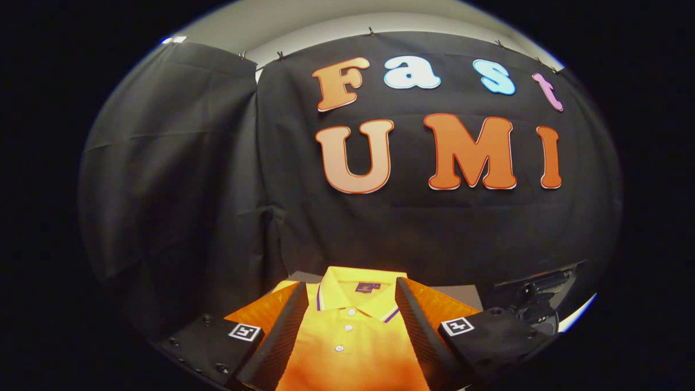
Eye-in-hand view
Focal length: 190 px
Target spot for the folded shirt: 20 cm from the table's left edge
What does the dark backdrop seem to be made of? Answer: Black fabric.
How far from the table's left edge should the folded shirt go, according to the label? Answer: 20 cm
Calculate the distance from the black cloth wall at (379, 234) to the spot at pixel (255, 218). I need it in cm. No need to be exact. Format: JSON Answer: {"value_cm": 55}
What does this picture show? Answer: A fisheye view from a gripper shows its two jaws on either side of a yellow collared shirt, with colorful letters on a black cloth backdrop behind it.
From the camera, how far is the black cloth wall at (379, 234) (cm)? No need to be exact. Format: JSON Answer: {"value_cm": 79}
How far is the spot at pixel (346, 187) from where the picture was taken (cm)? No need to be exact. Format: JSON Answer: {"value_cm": 81}
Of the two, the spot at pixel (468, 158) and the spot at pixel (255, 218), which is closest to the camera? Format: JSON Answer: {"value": "spot at pixel (468, 158)"}
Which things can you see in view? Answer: A yellow shirt, gripper jaws, black-and-white square markers, colorful letters, clips and black cloth.
